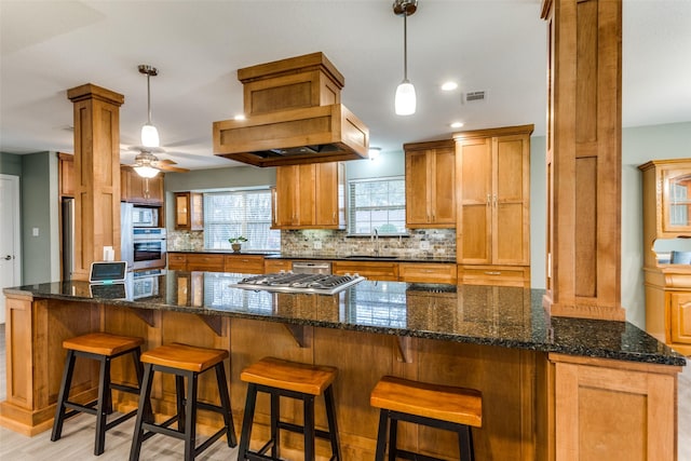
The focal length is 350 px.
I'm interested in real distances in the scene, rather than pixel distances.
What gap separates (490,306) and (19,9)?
276cm

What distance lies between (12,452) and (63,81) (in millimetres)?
2480

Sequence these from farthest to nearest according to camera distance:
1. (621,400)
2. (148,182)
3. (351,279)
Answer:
1. (148,182)
2. (351,279)
3. (621,400)

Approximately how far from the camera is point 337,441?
1.72 metres

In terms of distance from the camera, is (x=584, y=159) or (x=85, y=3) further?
(x=85, y=3)

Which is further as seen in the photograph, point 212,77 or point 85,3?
point 212,77

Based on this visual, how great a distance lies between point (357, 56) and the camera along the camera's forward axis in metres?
2.27

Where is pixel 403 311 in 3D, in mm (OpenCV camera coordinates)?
(261, 366, 1585)

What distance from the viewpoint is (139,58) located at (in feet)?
7.52

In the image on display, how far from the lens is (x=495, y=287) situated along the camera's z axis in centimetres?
220

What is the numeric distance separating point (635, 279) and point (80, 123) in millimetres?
5552

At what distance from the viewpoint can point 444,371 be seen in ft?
5.47

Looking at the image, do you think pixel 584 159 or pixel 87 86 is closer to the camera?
pixel 584 159

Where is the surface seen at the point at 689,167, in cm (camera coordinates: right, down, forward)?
(334, -61, 341)

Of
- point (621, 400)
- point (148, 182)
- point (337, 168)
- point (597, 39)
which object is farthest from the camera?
point (148, 182)

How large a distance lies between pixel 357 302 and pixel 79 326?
2.09 metres

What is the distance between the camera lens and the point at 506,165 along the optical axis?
13.0ft

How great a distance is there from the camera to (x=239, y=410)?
2.11m

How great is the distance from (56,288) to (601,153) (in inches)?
122

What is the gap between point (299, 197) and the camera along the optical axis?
504 cm

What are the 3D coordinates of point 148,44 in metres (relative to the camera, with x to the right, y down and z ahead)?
(-1.20, -1.13, 2.13)

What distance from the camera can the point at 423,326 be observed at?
1339 millimetres

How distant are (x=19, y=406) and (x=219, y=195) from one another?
4.54 metres
